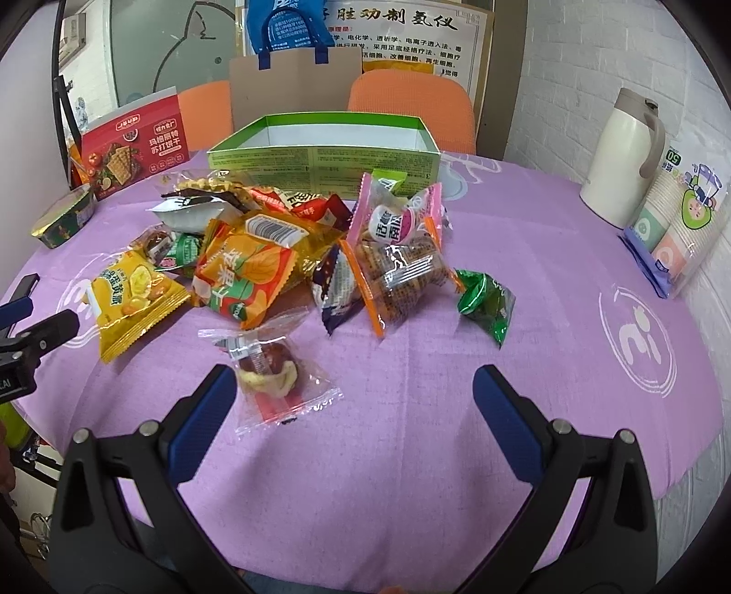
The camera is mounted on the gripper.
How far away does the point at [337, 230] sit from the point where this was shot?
21.8 centimeters
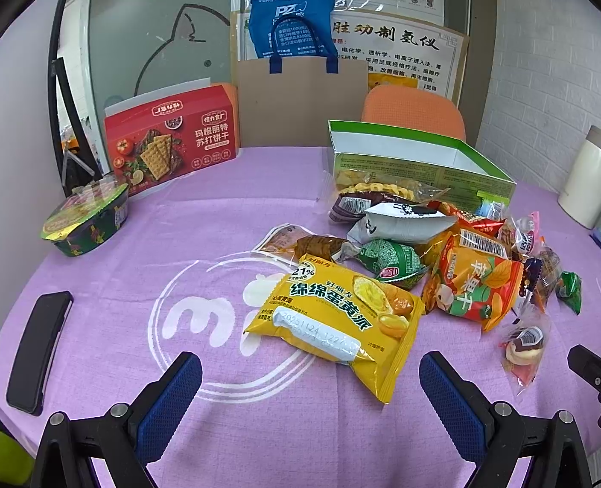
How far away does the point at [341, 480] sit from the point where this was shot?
10.3 centimeters
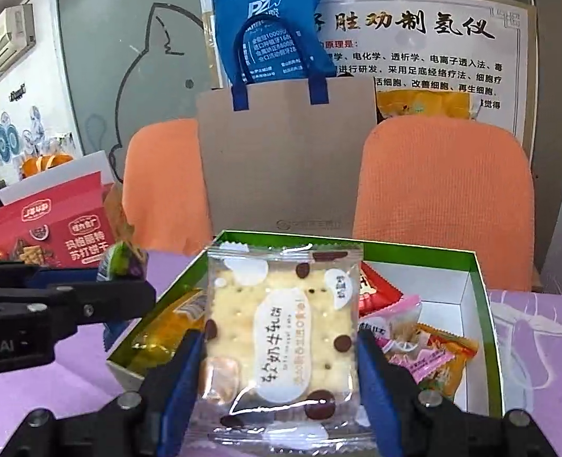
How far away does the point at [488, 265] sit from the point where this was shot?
51.9 centimeters
